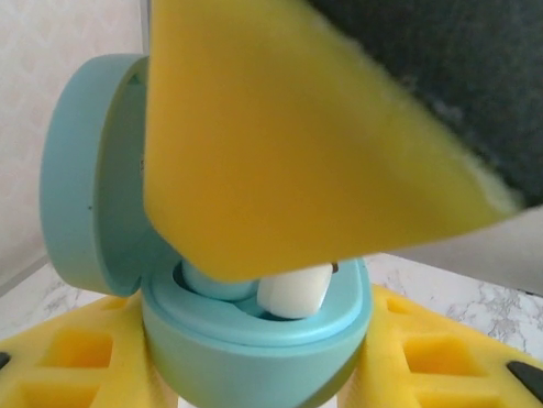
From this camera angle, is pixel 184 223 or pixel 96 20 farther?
pixel 96 20

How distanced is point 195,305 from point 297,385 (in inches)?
0.72

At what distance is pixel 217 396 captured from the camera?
0.064m

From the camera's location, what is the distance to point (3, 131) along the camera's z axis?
1.632 ft

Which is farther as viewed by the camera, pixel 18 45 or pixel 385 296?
pixel 18 45

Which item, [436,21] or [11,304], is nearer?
[436,21]

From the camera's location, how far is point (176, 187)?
49mm

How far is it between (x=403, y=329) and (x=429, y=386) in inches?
0.58

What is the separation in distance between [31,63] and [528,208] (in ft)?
1.946

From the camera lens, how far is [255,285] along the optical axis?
65 millimetres

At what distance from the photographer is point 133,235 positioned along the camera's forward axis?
0.081 metres

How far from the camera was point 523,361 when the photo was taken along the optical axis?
6.6 centimetres

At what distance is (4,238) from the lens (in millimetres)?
550

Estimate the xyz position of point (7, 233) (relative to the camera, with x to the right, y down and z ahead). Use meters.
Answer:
(-0.348, 0.039, 0.552)

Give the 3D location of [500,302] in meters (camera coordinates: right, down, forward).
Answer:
(0.311, 0.134, 0.605)

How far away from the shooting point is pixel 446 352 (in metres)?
0.070

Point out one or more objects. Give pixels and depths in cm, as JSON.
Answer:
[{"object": "pale teal charging case", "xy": [250, 351], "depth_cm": 5.9}]

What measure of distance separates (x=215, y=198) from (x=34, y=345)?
0.135 feet
